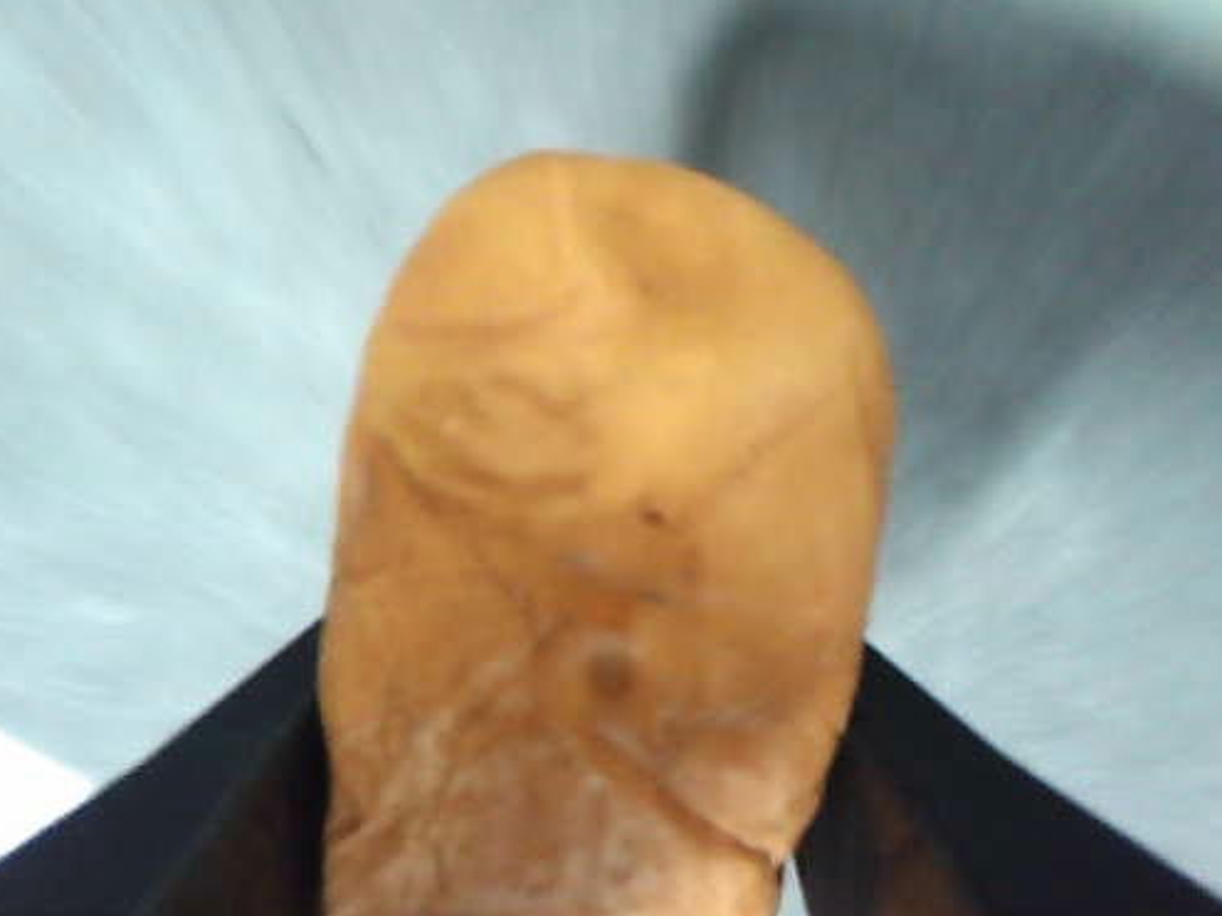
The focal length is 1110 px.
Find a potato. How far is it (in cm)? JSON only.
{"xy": [601, 564], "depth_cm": 8.7}
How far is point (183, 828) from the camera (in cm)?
7.7
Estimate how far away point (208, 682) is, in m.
0.22
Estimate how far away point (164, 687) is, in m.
0.23
